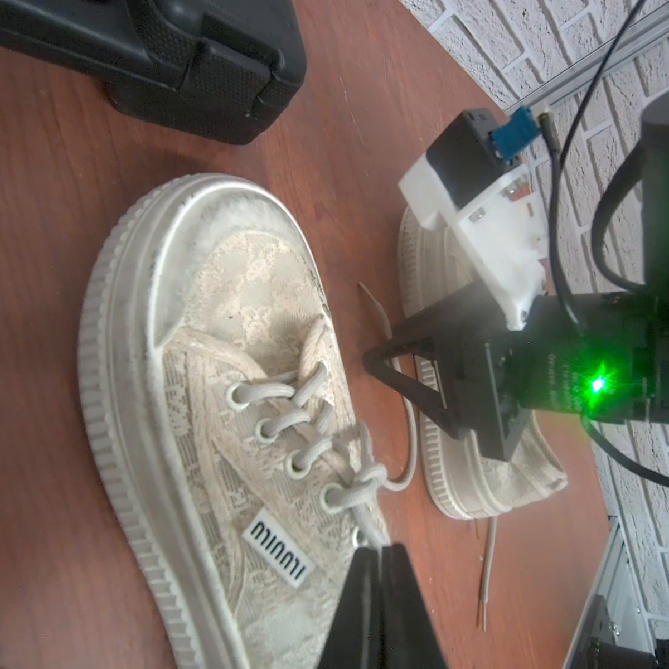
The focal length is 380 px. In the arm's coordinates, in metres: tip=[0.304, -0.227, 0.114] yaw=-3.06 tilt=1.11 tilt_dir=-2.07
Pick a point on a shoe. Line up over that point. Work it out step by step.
Shoe: at (243, 477)
Where the gripper would land: (285, 546)
Offset right in the image ≈ -0.013 m
Offset up in the image ≈ 0.020 m
Image right, in the arm's axes = (cos(yaw), sin(yaw)) = (cos(-3.06), sin(-3.06)) = (-0.997, -0.082)
Image up, in the arm's axes = (-sin(yaw), cos(yaw)) = (0.082, -0.997)
Move = offset right * image right + offset up * image up = -0.013 * (-0.997, -0.082) + 0.020 * (0.082, -0.997) = (0.015, -0.019) m
Target = tip + move = (0.304, -0.227) + (0.015, -0.019) = (0.319, -0.246) m
Distance to move = sqrt(0.015^2 + (-0.019)^2) = 0.024 m
Lined up before moving (within 0.02 m)? 0.024 >= 0.02, so no
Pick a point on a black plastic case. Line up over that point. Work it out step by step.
Black plastic case: at (198, 66)
Where the gripper would land: (285, 546)
Offset right in the image ≈ -0.054 m
Offset up in the image ≈ 0.162 m
Image right, in the arm's axes = (cos(yaw), sin(yaw)) = (cos(-3.06), sin(-3.06)) = (-0.997, -0.082)
Image up, in the arm's axes = (-sin(yaw), cos(yaw)) = (0.082, -0.997)
Move = offset right * image right + offset up * image up = -0.054 * (-0.997, -0.082) + 0.162 * (0.082, -0.997) = (0.067, -0.157) m
Target = tip + move = (0.304, -0.227) + (0.067, -0.157) = (0.371, -0.384) m
Distance to move = sqrt(0.067^2 + (-0.157)^2) = 0.171 m
Lined up before moving (within 0.02 m)? 0.171 >= 0.02, so no
